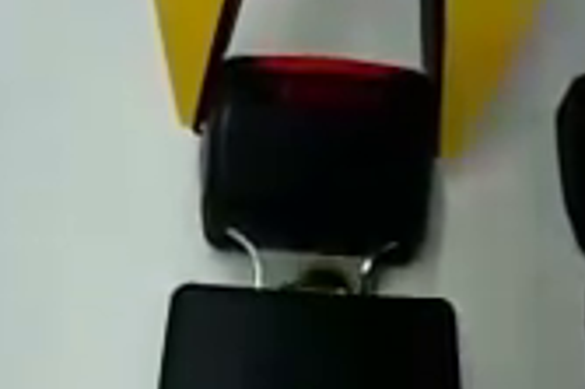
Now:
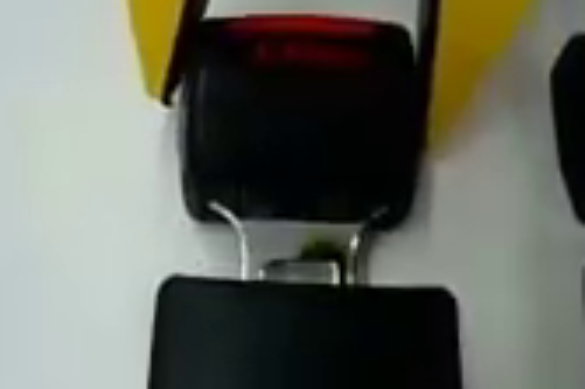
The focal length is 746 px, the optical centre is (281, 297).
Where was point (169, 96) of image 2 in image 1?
[199, 125]
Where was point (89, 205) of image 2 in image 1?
[108, 225]
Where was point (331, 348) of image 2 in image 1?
[341, 353]
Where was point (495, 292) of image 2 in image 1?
[499, 316]
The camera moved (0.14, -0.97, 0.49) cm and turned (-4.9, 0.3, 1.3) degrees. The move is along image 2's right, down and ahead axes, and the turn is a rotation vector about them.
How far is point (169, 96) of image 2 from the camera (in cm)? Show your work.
In image 1: (199, 125)
Lens distortion: too large to triangulate
Depth by eye ~ 17.1 cm
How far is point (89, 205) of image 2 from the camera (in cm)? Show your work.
In image 1: (108, 225)
Lens distortion: too large to triangulate
Depth by eye ~ 16.4 cm
